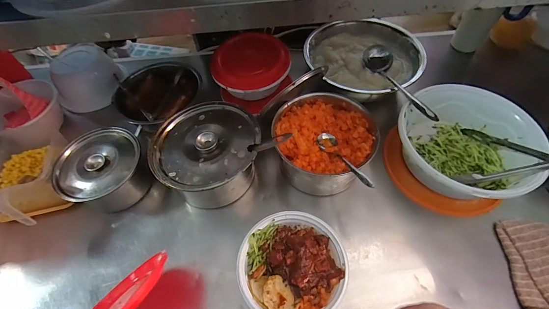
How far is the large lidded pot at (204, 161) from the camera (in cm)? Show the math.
Opposite edges: (147, 153), (257, 153)
Real span across the line of sight ≈ 21.6 cm
Span in the image = 257 - 147 = 110 px
Focal length ≈ 280 px
Distance from the camera = focal length * real span / span in the image = 280 * 21.6 / 110 = 55.0 cm
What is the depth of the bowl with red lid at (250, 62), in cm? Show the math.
Opposite edges: (210, 66), (290, 66)
Real span across the line of sight ≈ 17.4 cm
Span in the image = 290 - 210 = 80 px
Distance from the camera = focal length * real span / span in the image = 280 * 17.4 / 80 = 60.9 cm
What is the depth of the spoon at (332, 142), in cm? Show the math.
Opposite edges: (316, 138), (374, 185)
Real span across the line of sight ≈ 12.9 cm
Span in the image = sqrt((374 - 316)^2 + (185 - 138)^2) = 75 px
Distance from the camera = focal length * real span / span in the image = 280 * 12.9 / 75 = 48.2 cm
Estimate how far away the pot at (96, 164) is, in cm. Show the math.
Opposite edges: (51, 177), (153, 177)
Real span across the line of sight ≈ 19.7 cm
Span in the image = 153 - 51 = 102 px
Distance from the camera = focal length * real span / span in the image = 280 * 19.7 / 102 = 54.1 cm
